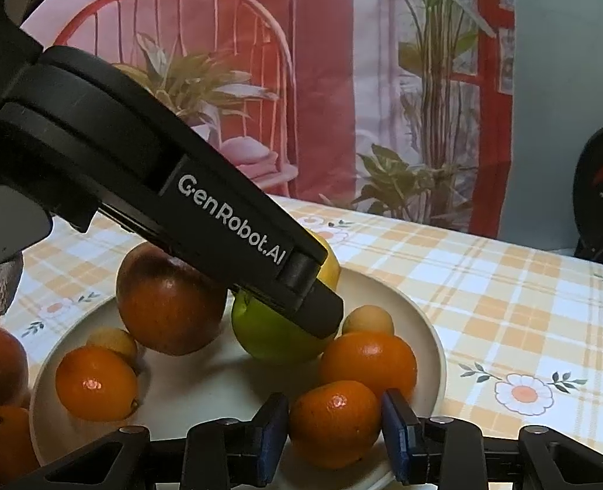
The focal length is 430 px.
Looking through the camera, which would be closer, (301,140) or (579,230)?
(301,140)

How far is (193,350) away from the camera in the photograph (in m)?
0.224

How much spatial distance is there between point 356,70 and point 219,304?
2.043 feet

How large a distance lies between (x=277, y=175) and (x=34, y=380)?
582 millimetres

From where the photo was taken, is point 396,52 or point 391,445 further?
point 396,52

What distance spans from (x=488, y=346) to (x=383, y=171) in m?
0.628

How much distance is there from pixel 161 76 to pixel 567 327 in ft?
2.060

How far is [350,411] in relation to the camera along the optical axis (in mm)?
127

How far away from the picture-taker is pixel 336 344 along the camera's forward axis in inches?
7.17

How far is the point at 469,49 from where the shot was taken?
77.1 centimetres

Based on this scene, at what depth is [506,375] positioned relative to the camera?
19.9 cm

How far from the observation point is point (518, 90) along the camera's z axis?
1.191m

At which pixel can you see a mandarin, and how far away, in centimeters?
(335, 423), 12.5 centimeters

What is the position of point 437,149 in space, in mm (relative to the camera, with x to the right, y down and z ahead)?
(268, -196, 833)

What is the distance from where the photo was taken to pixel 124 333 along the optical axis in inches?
8.49

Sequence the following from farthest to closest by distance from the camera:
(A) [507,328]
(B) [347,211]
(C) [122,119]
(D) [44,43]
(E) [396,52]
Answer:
(E) [396,52] → (D) [44,43] → (B) [347,211] → (A) [507,328] → (C) [122,119]

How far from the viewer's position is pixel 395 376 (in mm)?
168

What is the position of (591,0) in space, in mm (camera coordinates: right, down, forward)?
(926, -862, 1049)
